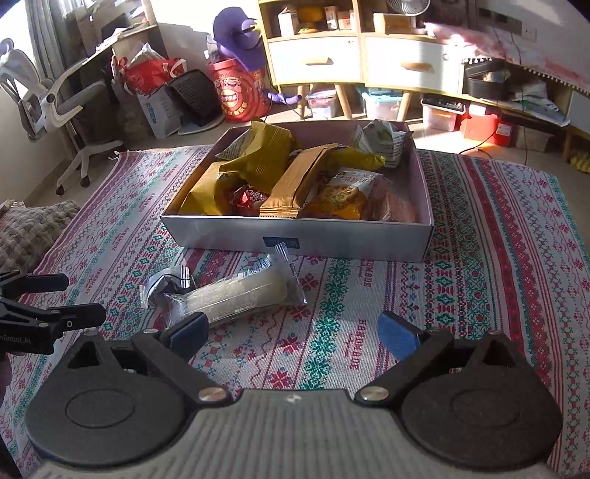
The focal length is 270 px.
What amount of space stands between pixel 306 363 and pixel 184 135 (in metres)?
1.45

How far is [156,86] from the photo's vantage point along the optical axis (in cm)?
113.1

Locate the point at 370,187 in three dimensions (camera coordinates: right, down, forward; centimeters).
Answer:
(6.8, -5.5, 23.0)

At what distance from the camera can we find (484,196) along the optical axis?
0.864 feet

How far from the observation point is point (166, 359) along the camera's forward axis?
2.70 inches

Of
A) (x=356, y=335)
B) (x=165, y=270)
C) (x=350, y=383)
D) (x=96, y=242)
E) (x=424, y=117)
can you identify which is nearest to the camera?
(x=350, y=383)

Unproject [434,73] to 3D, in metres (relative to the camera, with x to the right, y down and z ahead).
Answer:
(0.529, -0.664, 0.767)

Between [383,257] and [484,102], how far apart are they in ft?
3.39

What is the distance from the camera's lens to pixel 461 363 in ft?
0.25

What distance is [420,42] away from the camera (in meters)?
0.69

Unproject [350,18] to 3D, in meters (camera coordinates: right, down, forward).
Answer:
(0.230, -0.931, 0.789)

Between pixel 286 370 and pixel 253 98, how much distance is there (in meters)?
1.30

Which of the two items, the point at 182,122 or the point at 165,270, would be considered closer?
the point at 165,270

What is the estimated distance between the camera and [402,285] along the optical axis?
0.21m

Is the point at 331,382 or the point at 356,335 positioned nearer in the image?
the point at 331,382

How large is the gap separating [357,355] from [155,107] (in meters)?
1.55

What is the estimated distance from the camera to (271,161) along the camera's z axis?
0.865 feet

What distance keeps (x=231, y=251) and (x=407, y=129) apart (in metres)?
0.25

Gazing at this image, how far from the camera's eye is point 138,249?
297 mm

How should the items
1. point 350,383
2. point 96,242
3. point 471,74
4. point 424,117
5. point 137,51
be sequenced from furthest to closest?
point 137,51, point 424,117, point 471,74, point 96,242, point 350,383

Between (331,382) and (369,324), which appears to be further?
(369,324)

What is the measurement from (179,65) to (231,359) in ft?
5.22

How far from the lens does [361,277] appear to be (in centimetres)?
22.3
